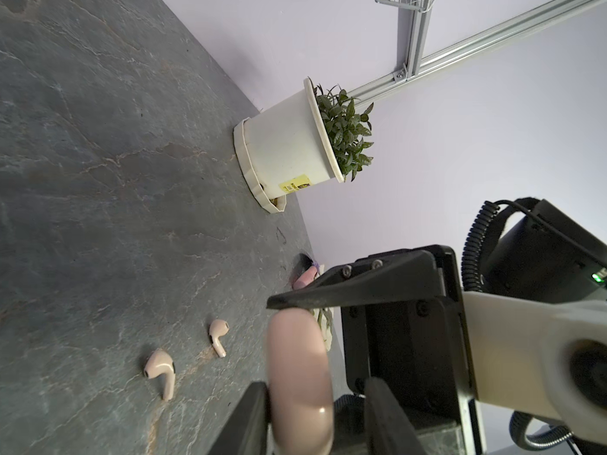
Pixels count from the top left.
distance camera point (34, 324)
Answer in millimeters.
Roughly 143 mm
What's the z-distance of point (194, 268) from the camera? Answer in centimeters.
Roughly 27.5 cm
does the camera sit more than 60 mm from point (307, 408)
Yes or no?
Yes
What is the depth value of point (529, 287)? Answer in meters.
Roughly 0.161 m
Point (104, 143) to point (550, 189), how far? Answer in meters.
Roughly 0.911 m
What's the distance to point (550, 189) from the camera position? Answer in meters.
Roughly 0.713 m
